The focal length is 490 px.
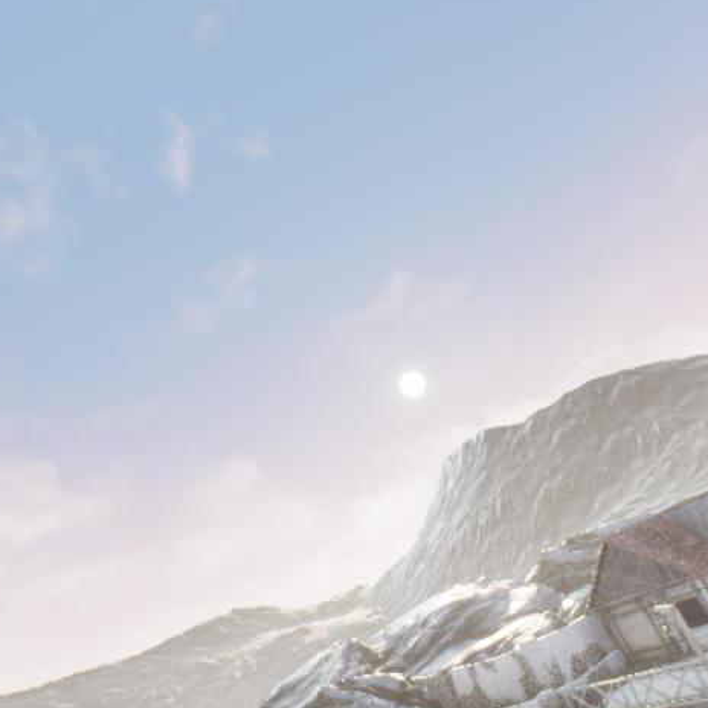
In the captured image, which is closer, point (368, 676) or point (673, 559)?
point (673, 559)

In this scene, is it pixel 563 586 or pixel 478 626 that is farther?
pixel 563 586

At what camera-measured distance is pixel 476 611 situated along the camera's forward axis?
118 ft

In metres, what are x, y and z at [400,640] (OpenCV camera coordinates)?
(3.78, 23.18, 36.59)

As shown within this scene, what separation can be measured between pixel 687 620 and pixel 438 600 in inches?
778

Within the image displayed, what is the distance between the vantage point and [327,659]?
3411 cm

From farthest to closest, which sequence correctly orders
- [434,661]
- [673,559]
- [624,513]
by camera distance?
[624,513] > [434,661] > [673,559]

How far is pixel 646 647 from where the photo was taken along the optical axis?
21.8 metres

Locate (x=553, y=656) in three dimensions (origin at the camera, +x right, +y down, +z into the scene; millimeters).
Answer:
(9489, 14529, 21411)

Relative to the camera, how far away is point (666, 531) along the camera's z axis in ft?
82.1

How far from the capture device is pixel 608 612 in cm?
2327

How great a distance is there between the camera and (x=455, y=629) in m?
34.4

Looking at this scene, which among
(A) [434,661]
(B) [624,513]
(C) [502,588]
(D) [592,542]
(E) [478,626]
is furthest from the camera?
(B) [624,513]

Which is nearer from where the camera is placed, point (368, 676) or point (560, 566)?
point (368, 676)

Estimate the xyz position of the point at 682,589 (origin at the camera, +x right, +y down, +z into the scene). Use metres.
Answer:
(15.23, 11.04, 21.03)

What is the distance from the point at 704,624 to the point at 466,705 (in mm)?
13784

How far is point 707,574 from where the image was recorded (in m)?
20.5

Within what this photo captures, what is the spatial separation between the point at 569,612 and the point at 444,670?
1348cm

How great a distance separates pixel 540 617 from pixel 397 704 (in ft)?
33.4

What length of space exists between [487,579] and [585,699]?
75.0 feet

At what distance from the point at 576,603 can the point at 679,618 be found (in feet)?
65.3

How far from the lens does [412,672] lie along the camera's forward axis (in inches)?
1241

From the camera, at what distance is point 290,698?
31.6 metres
